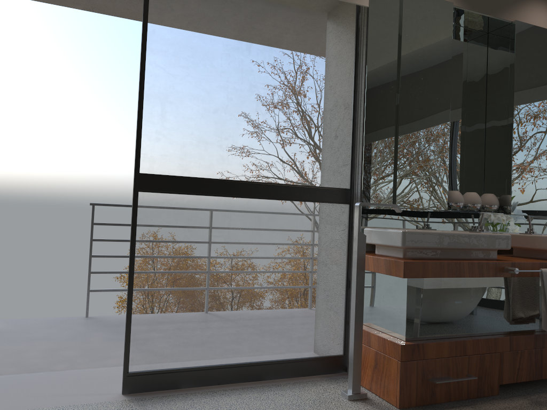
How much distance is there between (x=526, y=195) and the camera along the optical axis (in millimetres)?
3245

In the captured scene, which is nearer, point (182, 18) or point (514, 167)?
point (514, 167)

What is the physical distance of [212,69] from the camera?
500 cm

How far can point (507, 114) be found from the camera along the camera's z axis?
3253mm

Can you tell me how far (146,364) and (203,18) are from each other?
222 inches

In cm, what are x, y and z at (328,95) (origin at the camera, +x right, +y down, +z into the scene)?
(85, -163, 737)

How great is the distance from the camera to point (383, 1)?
9.30 ft

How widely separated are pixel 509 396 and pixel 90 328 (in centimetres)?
283

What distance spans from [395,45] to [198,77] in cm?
262

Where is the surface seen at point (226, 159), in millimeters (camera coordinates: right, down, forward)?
(-483, -418, 4841)

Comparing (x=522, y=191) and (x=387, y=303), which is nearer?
(x=387, y=303)

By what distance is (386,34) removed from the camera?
2.84 m

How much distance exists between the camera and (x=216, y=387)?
2.45 m

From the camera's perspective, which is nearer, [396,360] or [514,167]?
[396,360]

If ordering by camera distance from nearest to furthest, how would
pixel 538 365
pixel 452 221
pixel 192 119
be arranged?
pixel 538 365, pixel 452 221, pixel 192 119

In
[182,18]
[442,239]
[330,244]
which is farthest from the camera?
[182,18]

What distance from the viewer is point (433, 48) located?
2.95 metres

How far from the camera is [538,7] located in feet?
11.0

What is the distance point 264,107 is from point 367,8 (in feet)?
7.37

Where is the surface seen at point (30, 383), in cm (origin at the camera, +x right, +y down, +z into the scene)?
(-123, 93, 240)

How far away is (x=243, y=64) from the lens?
4.99 metres

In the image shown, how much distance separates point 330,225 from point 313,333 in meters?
1.64

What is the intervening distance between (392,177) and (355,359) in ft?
3.56
